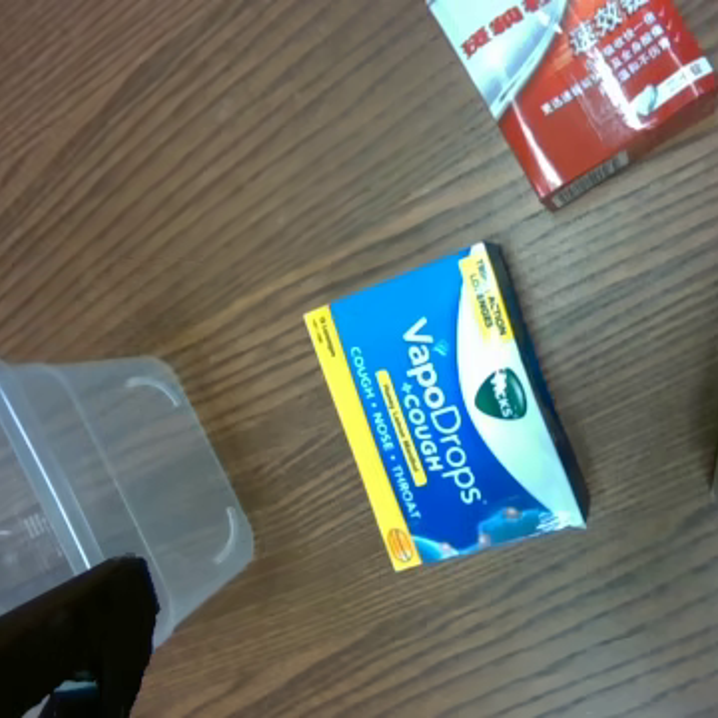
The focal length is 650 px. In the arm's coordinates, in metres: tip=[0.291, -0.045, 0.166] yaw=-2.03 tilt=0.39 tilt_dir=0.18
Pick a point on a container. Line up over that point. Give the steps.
Container: at (30, 469)
Going straight down, the gripper lands at: (555, 396)
Gap right in the picture ~ -0.166 m
Gap up in the picture ~ -0.018 m
Picture right, in the arm's axes = (cos(yaw), sin(yaw)) = (cos(-2.03), sin(-2.03)) = (-0.443, -0.896)
Picture up, in the arm's axes = (-sin(yaw), cos(yaw)) = (0.896, -0.443)
Move = gap right * picture right + gap up * picture up = -0.166 * (-0.443, -0.896) + (-0.018) * (0.896, -0.443) = (0.057, 0.157) m
New position = tip + move = (0.291, -0.045) + (0.057, 0.157) = (0.348, 0.112) m
Distance to move = sqrt(0.057**2 + 0.157**2) = 0.167 m
Lined up before the move (within 0.02 m)? 0.167 >= 0.02, so no
